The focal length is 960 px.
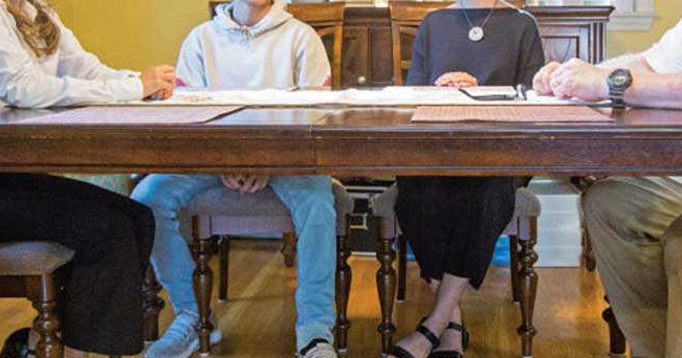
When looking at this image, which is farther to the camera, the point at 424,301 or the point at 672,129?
the point at 424,301

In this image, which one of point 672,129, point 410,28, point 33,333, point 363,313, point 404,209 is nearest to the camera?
point 672,129

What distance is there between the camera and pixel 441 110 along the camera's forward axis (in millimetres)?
1803

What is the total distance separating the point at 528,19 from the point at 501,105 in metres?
0.97

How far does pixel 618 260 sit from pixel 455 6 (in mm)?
1088

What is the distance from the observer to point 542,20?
3662 mm

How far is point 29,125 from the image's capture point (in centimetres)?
168

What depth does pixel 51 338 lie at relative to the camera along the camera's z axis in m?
1.96

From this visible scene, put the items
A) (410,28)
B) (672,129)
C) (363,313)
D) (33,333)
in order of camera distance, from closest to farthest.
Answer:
(672,129) < (33,333) < (363,313) < (410,28)

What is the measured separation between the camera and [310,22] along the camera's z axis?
354 centimetres

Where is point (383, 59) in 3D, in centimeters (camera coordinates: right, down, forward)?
(17, -48, 378)

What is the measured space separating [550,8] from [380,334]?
163cm

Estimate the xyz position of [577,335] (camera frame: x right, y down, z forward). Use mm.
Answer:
(673, 445, 2698)

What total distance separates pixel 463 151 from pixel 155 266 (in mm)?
1289

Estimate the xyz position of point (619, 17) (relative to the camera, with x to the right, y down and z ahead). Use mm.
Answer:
(1176, -683, 3958)

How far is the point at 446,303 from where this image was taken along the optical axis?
249cm

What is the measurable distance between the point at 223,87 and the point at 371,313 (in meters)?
0.84

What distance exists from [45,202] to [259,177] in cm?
61

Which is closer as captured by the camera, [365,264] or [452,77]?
[452,77]

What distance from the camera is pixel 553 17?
365 centimetres

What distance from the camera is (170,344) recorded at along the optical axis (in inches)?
99.4

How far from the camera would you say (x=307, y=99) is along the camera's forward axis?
214 centimetres
